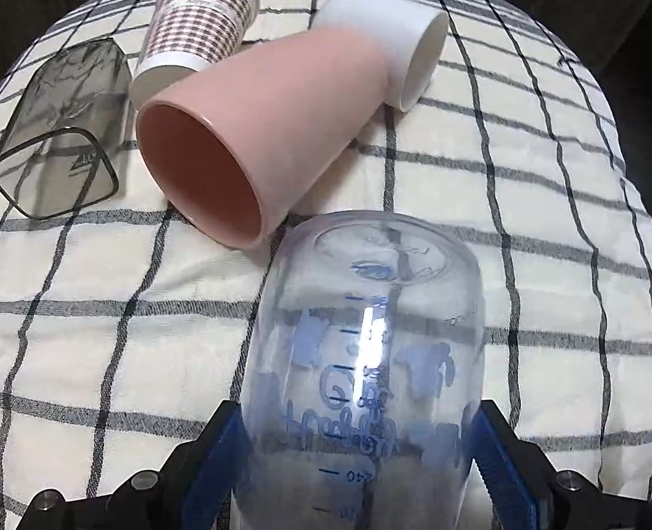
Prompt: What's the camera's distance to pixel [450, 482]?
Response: approximately 82 millimeters

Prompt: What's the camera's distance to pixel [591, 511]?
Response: approximately 49 millimeters

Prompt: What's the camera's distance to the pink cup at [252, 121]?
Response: approximately 115 millimeters

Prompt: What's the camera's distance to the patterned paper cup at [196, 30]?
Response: approximately 167 millimeters

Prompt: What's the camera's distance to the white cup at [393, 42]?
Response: approximately 162 millimeters

